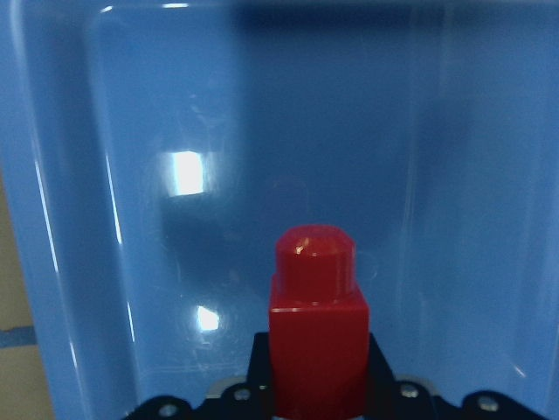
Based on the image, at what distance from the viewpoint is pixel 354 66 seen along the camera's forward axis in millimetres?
162

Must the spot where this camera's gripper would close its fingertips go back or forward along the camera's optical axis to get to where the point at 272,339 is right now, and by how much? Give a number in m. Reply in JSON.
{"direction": "back", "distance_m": 0.041}

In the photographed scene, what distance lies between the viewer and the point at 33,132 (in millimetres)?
131

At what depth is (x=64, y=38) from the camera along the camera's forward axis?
5.41 inches

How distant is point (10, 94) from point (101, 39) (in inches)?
1.55

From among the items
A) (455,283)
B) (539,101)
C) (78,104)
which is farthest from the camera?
(455,283)

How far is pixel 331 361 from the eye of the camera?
11.8 cm

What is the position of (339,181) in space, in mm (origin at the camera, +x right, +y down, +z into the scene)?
(25, -13, 174)

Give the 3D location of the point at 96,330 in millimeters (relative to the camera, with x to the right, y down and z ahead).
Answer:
(-74, 47, 161)

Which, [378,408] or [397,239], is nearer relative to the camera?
[378,408]

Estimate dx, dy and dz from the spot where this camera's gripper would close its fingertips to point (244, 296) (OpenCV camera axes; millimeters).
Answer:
(-29, -19, 23)

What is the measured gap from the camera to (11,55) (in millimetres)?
124

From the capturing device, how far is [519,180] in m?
0.18

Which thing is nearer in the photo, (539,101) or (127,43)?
(127,43)

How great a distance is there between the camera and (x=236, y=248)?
0.579 ft

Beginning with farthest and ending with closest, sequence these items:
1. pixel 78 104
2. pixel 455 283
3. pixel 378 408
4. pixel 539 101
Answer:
pixel 455 283 → pixel 539 101 → pixel 78 104 → pixel 378 408

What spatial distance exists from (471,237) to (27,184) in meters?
0.18

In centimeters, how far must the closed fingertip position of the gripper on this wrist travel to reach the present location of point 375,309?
4.5

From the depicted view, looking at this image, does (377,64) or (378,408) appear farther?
(377,64)

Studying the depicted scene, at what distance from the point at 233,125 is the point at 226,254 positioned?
55 millimetres

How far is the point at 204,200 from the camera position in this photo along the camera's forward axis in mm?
170

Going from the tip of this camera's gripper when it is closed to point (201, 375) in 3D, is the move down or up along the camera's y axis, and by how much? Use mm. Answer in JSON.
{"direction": "down", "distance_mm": 20}

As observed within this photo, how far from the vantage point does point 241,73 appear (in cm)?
15.8

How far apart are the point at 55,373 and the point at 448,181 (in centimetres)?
17.8

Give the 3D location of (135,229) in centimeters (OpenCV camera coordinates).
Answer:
(-6.1, 0.8, 16.9)

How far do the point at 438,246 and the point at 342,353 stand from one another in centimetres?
9.1

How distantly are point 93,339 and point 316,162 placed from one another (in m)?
0.11
